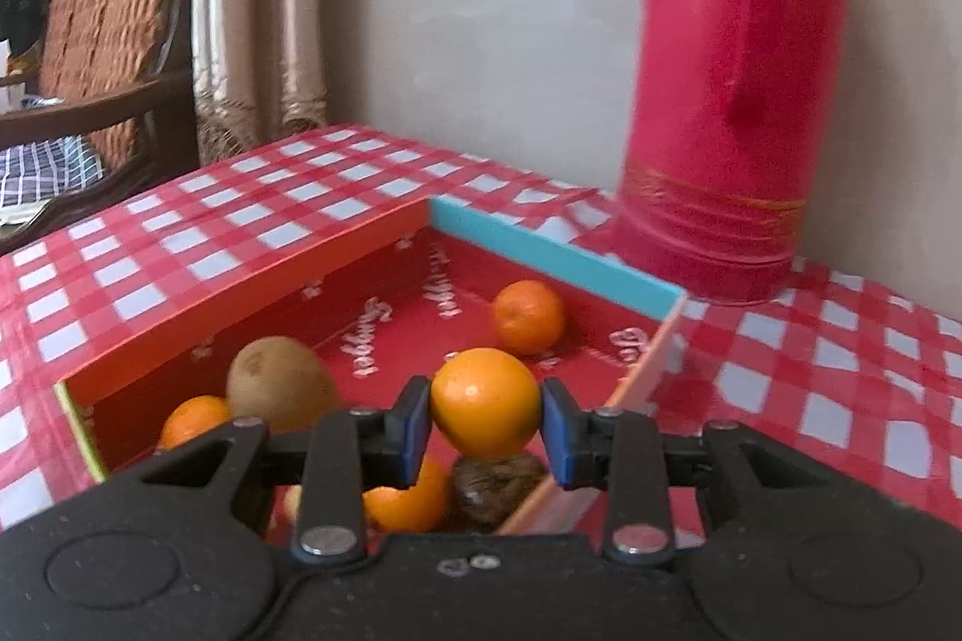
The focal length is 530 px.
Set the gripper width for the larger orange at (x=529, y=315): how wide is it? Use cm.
Somewhere near 3.7 cm.

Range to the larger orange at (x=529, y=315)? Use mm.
267 mm from the camera.

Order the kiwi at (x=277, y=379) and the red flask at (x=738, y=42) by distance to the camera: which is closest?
Looks like the kiwi.

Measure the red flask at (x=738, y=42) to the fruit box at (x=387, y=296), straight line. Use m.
Roughly 0.250 m in a straight line.

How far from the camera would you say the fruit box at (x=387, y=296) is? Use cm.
Somewhere near 31.6 cm.

